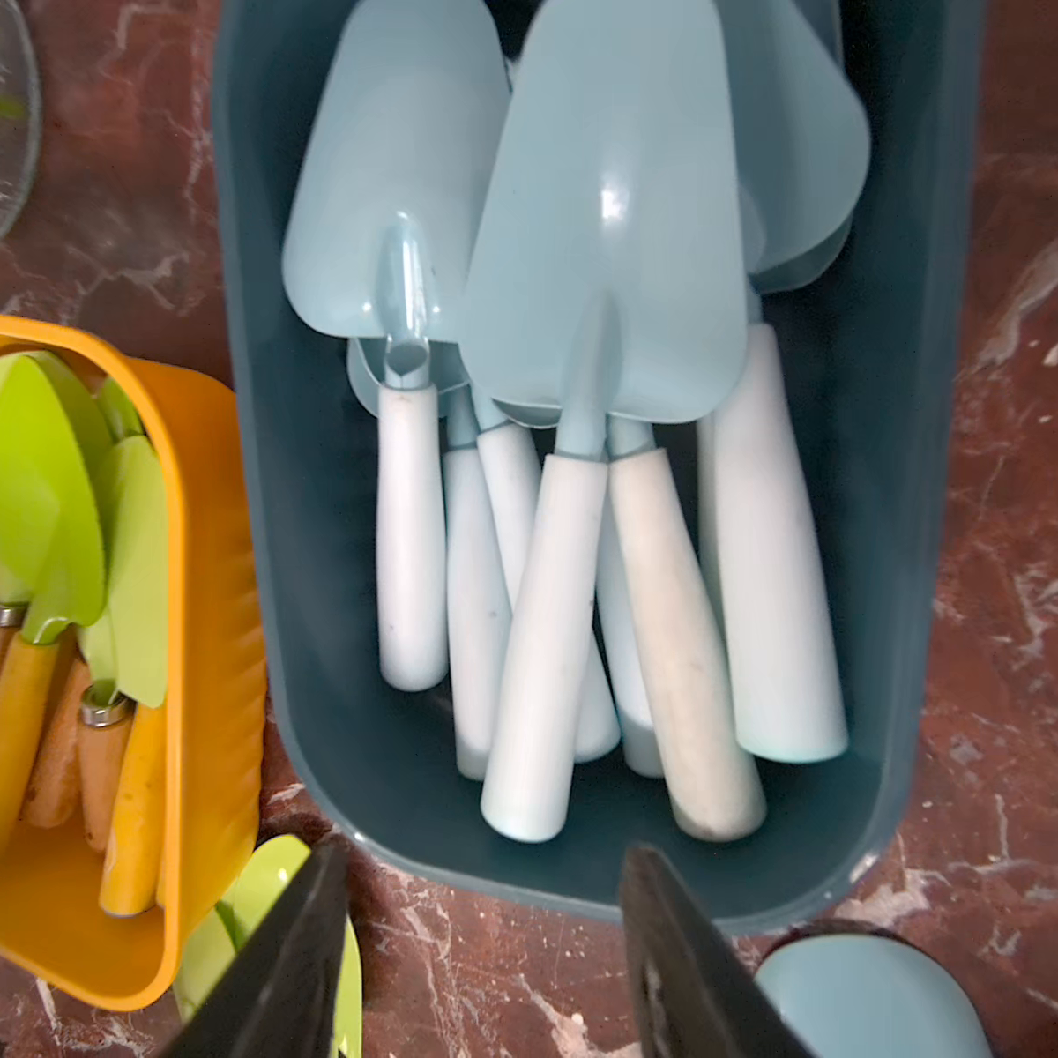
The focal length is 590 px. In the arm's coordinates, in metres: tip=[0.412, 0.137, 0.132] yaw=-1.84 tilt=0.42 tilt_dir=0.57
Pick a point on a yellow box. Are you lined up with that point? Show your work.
Yellow box: at (26, 905)
Going straight down, the gripper lands at: (573, 673)
Gap right in the picture ≈ -0.241 m
Gap up in the picture ≈ -0.138 m
Picture right, in the arm's axes = (cos(yaw), sin(yaw)) = (cos(-1.84), sin(-1.84)) = (-0.266, -0.964)
Picture up, in the arm's axes = (-sin(yaw), cos(yaw)) = (0.964, -0.266)
Move = gap right × picture right + gap up × picture up = -0.241 × (-0.266, -0.964) + (-0.138) × (0.964, -0.266) = (-0.069, 0.269) m
Goal = tip + move = (0.412, 0.137) + (-0.069, 0.269) = (0.343, 0.406) m
Length of the move = √((-0.069)² + 0.269²) = 0.278 m
Lined up (within 0.02 m)? 0.278 ≥ 0.02, so no
